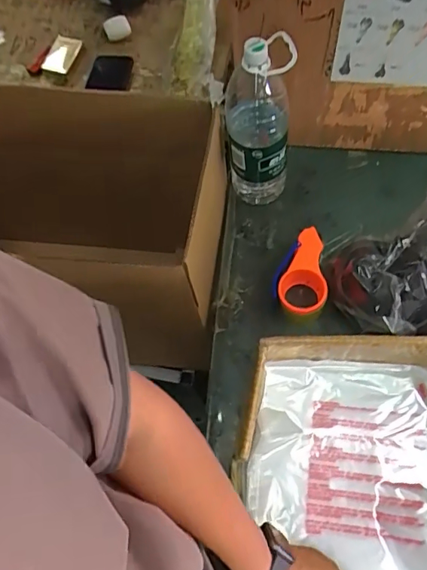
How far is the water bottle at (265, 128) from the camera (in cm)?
79.0
